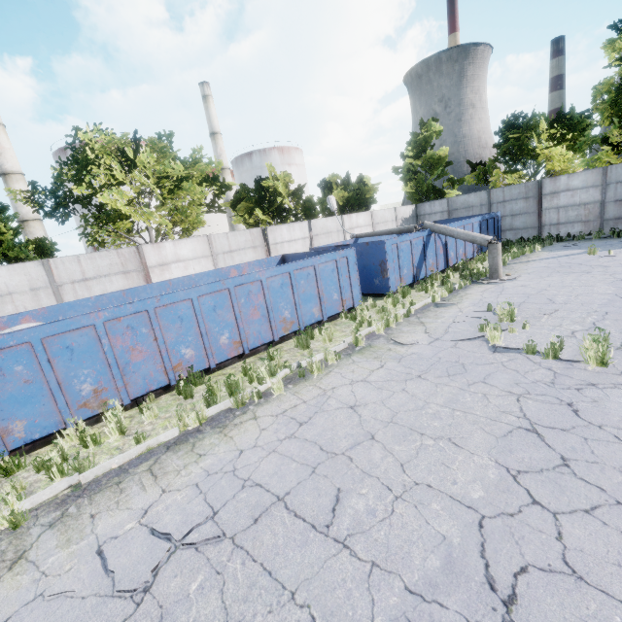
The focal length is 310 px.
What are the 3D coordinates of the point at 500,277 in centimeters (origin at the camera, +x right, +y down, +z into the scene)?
(755, -134, 1241)

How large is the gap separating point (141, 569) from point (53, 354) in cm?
445

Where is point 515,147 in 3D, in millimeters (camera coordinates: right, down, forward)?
(14852, -11889, 22578)

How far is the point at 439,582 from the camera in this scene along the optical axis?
8.88ft

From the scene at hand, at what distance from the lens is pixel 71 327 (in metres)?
5.97

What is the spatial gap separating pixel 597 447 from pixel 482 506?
1.78m

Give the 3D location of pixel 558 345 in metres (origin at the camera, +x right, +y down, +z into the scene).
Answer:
(4.77, 0.66, 5.99)

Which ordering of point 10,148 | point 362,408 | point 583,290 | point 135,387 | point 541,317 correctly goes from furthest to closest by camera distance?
1. point 10,148
2. point 583,290
3. point 541,317
4. point 135,387
5. point 362,408

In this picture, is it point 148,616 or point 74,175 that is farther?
point 74,175

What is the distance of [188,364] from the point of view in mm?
7516

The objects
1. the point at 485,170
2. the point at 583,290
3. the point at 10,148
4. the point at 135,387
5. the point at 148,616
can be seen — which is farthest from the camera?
the point at 10,148

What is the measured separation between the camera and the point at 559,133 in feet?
68.8

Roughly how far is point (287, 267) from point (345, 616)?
7.62 m

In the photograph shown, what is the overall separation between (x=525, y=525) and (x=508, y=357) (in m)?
3.93

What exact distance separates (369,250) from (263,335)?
602 cm

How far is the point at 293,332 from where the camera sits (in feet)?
31.8

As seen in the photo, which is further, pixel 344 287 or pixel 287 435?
pixel 344 287

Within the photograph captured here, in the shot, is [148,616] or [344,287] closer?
[148,616]

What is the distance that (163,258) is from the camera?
13461mm

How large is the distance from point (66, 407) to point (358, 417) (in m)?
5.58

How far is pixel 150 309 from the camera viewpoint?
22.4 feet

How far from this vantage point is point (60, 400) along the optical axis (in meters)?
5.95

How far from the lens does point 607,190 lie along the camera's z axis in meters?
17.1
